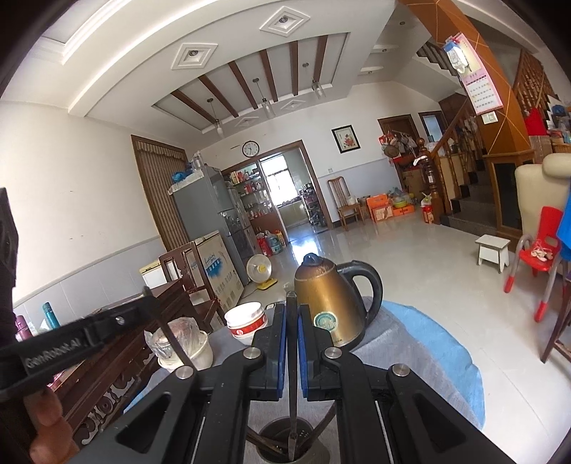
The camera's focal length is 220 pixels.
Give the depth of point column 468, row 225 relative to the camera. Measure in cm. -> around 191.5 centimetres
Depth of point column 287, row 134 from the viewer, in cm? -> around 421.0 centimetres
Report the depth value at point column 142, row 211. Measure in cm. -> around 212.4 centimetres
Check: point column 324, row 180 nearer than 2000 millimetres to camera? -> no
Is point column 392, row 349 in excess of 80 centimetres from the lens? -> no
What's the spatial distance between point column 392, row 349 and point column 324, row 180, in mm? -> around 4454 millimetres
